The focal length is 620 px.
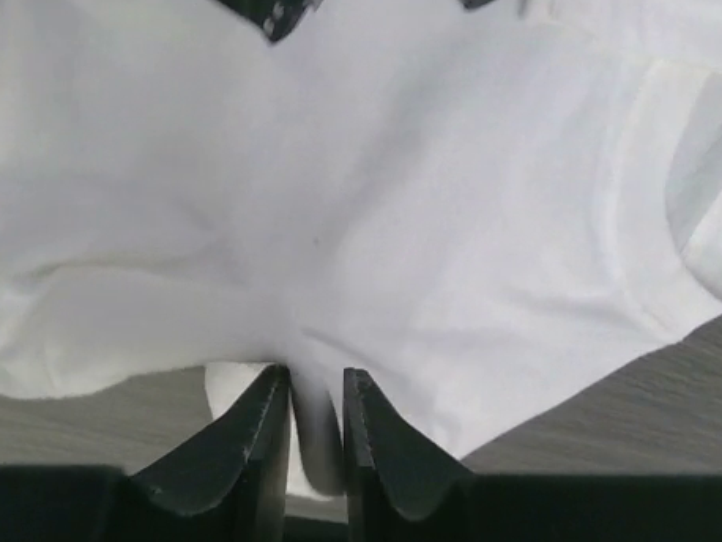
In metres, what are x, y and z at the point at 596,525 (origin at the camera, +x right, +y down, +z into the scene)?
(0.013, 0.014, 0.033)

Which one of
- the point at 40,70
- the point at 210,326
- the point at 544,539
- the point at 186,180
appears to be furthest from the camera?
the point at 210,326

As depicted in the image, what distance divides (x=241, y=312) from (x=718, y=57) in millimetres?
190

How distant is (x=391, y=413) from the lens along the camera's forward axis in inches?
4.24

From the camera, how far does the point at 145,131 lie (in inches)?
7.03

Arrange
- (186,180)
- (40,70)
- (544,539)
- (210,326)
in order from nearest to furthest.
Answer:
(544,539), (40,70), (186,180), (210,326)

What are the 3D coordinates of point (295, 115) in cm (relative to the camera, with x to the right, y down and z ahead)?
(-2.0, -4.8, 19.2)

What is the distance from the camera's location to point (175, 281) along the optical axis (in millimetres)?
203

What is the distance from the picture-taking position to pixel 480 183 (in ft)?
0.733

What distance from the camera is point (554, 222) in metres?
0.243

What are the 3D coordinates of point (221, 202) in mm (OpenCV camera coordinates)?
(-45, -22, 197)

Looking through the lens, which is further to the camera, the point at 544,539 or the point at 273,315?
the point at 273,315

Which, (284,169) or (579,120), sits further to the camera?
(579,120)

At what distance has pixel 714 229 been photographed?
270 mm

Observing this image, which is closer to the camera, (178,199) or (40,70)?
(40,70)

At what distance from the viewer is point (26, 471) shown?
34 millimetres

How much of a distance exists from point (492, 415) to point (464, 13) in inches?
6.93

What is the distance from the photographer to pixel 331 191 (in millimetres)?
208

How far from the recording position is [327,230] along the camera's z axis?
0.214m

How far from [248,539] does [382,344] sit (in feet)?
0.597

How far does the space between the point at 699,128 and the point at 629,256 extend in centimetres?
5.4

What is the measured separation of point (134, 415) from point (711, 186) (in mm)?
247

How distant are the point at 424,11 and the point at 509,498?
0.587 ft
